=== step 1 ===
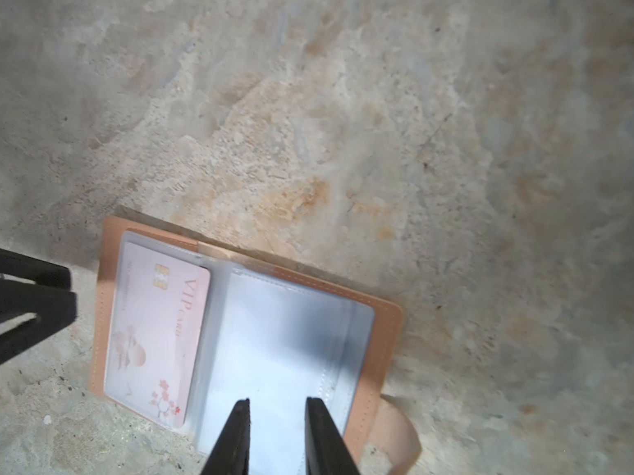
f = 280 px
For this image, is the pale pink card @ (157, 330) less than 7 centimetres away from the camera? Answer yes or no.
No.
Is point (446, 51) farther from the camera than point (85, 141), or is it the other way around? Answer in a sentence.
Comparing point (85, 141) and point (446, 51), the more distant object is point (85, 141).
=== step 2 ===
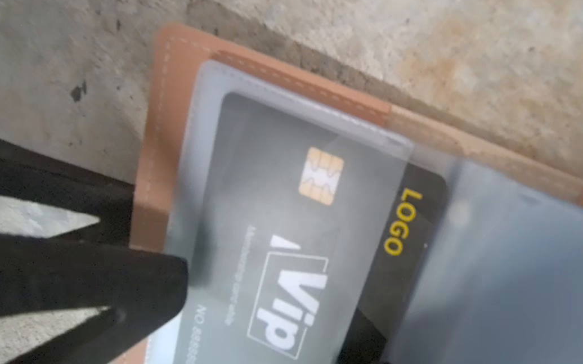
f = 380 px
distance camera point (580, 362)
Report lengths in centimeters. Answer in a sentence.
In this image, the depth of point (580, 362) is roughly 7.4 centimetres.
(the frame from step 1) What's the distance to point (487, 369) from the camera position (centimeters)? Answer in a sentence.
In camera coordinates, point (487, 369) has a depth of 11.9 centimetres.
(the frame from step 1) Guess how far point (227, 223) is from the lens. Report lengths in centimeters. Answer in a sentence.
The photo places point (227, 223) at a depth of 13.7 centimetres.
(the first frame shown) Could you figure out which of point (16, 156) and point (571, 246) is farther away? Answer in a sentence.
Between point (16, 156) and point (571, 246), the more distant from the lens is point (16, 156).
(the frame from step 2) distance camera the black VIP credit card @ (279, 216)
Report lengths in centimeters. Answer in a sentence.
The depth of the black VIP credit card @ (279, 216) is 9.8 centimetres.
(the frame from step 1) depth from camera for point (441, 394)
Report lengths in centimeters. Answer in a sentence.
The distance between the camera and point (441, 394) comes out to 12.2 centimetres.
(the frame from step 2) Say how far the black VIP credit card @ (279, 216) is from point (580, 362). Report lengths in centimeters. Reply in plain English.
Straight-line distance, the black VIP credit card @ (279, 216) to point (580, 362): 7.5 centimetres.
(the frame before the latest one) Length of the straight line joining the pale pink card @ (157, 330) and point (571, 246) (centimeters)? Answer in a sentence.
distance from the pale pink card @ (157, 330) to point (571, 246) is roughly 18.6 centimetres
